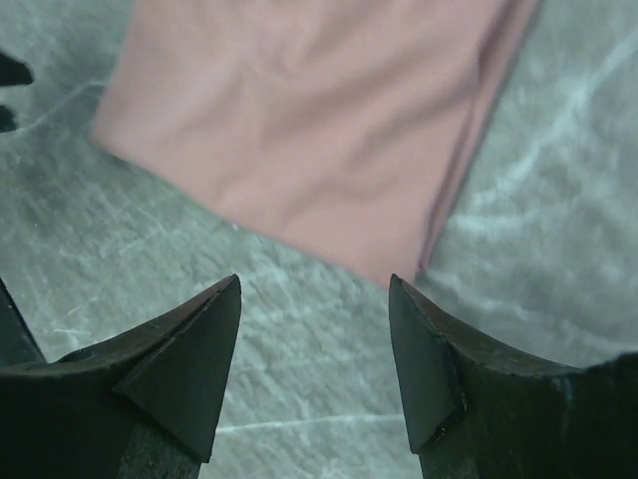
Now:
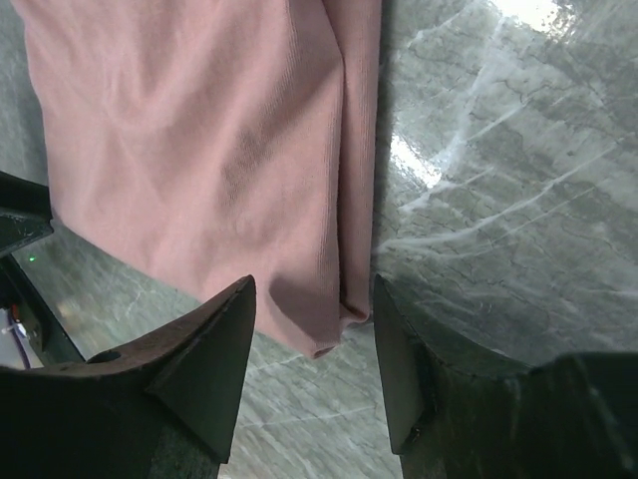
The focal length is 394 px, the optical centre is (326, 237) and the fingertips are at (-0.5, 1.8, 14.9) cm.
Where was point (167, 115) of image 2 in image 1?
[326, 84]
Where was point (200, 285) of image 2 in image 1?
[284, 224]
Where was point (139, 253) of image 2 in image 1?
[209, 188]
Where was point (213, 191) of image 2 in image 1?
[348, 148]
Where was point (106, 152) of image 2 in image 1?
[218, 94]
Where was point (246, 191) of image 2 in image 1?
[375, 157]
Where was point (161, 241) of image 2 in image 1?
[242, 184]
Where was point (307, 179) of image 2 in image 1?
[429, 160]
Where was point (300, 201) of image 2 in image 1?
[418, 173]
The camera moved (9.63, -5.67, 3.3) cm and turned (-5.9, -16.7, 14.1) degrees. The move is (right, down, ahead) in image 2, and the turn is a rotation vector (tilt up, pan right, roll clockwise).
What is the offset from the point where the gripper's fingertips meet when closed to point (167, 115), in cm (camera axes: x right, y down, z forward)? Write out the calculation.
Match in image 1: (326, 84)
Lens distortion: small
With the camera's turn undone = (326, 84) rotated by (5.9, 16.7, -14.1) degrees = (399, 20)
Parallax in x = 399 − 167 = 232 px
Pixels from centre = 399 − 326 = 73 px
Depth = (focal length × move right − pixels from centre × move ahead) ÷ parallax = (394 × 9.63 − 73 × 3.3) ÷ 232 = (3794.22 − 240.9) ÷ 232 = 3553.32 ÷ 232 = 15.3 cm
Right of the camera = (x − centre x) × depth ÷ focal length = (167 − 326) × 15.3 ÷ 394 = -6.2 cm
Down from the camera = (y − centre y) × depth ÷ focal length = (115 − 237) × 15.3 ÷ 394 = -4.7 cm
Offset = (right, down, depth) − fingertips = (-6.2, -4.7, 15.3) − (-0.5, 1.8, 14.9) = (-5.7, -6.5, 0.4) cm
Between the fingers? no
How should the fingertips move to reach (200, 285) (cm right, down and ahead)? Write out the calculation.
Match in image 1: (284, 224)
Lens distortion: small
With the camera's turn undone = (284, 224) rotated by (5.9, 16.7, -14.1) degrees = (392, 179)
Parallax in x = 392 − 200 = 192 px
Pixels from centre = 392 − 326 = 66 px
Depth = (focal length × move right − pixels from centre × move ahead) ÷ parallax = (394 × 9.63 − 66 × 3.3) ÷ 192 = (3794.22 − 217.8) ÷ 192 = 3576.42 ÷ 192 = 18.6 cm
Right of the camera = (x − centre x) × depth ÷ focal length = (200 − 326) × 18.6 ÷ 394 = -5.9 cm
Down from the camera = (y − centre y) × depth ÷ focal length = (285 − 237) × 18.6 ÷ 394 = 2.3 cm
Offset = (right, down, depth) − fingertips = (-5.9, 2.3, 18.6) − (-0.5, 1.8, 14.9) = (-5.4, 0.5, 3.7) cm
Between the fingers? no
